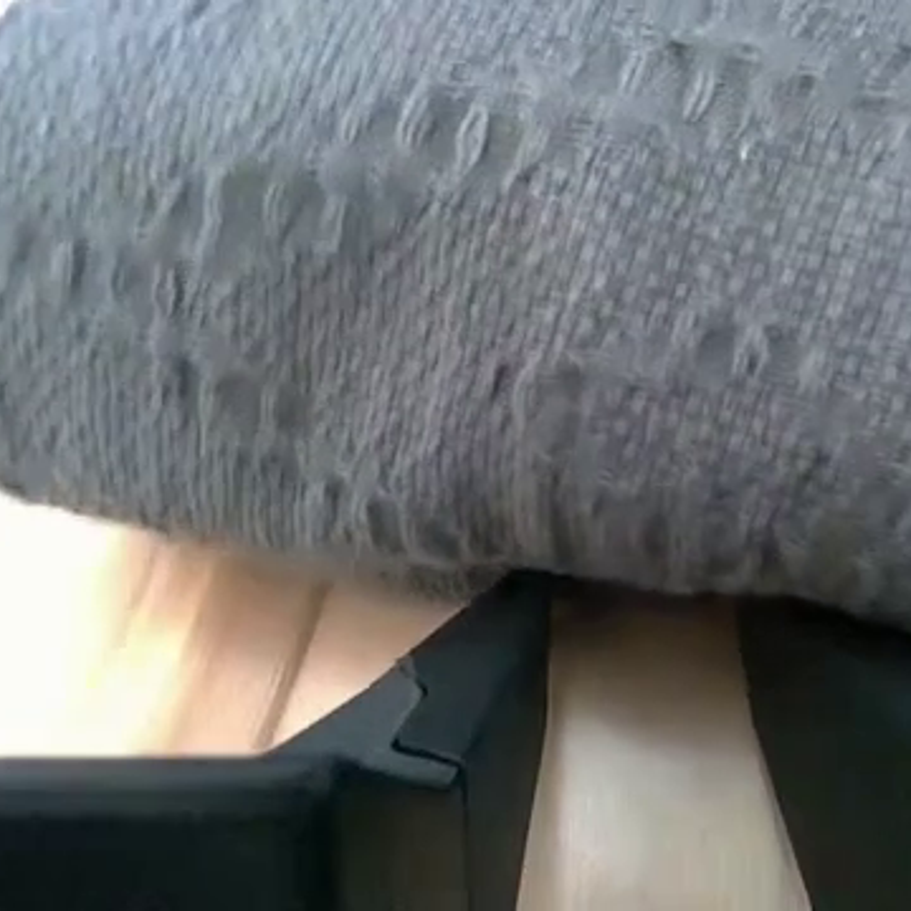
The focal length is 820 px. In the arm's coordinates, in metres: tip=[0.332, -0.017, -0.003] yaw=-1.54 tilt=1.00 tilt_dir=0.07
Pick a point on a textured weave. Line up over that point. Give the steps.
Textured weave: at (838, 302)
Going straight down, the gripper lands at: (654, 606)
Offset right in the image ≈ 0.016 m
Offset up in the image ≈ 0.003 m
Image right, in the arm's axes = (cos(yaw), sin(yaw)) = (cos(-1.54), sin(-1.54)) = (0.031, -1.000)
Image up, in the arm's axes = (-sin(yaw), cos(yaw)) = (1.000, 0.031)
Move = offset right × image right + offset up × image up = 0.016 × (0.031, -1.000) + 0.003 × (1.000, 0.031) = (0.003, -0.016) m
Target = tip + move = (0.332, -0.017) + (0.003, -0.016) = (0.335, -0.033) m
Length of the move = √(0.003² + (-0.016)²) = 0.016 m
Already lined up (within 0.02 m)? 0.016 < 0.02, so yes
